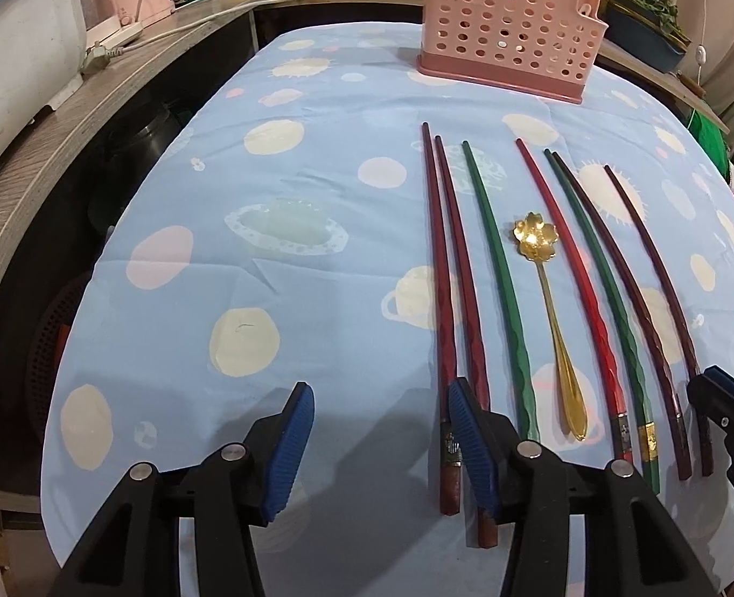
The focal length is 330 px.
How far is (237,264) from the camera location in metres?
0.162

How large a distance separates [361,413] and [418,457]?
0.029 m

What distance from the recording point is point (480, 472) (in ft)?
0.249

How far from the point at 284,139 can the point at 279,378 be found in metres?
0.168

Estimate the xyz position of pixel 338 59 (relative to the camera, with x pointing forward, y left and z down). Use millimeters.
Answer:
(290, 33, -258)

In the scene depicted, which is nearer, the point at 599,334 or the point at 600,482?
the point at 600,482

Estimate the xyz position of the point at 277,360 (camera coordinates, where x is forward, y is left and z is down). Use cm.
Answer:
(13.8, 3.9, 2.7)

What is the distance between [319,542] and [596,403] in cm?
13.7

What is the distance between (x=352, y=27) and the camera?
363 mm

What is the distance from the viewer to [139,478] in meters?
0.060

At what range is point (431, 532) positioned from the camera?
10.3cm

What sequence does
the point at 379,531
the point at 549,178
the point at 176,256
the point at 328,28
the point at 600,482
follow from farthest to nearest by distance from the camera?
the point at 328,28 > the point at 549,178 > the point at 176,256 > the point at 379,531 > the point at 600,482

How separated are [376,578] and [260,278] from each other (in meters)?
0.145

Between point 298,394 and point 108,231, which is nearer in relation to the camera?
point 298,394

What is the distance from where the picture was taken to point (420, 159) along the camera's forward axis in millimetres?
199

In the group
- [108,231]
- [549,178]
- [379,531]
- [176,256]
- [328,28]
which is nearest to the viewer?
[379,531]

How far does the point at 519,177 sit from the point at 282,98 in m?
0.206

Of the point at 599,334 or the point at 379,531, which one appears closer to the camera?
the point at 379,531

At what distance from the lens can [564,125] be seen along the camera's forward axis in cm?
22.7

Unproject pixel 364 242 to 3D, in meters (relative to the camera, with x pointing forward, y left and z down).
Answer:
(0.167, 0.001, -0.028)

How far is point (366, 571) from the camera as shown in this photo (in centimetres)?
9.6

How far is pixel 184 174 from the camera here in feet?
0.658
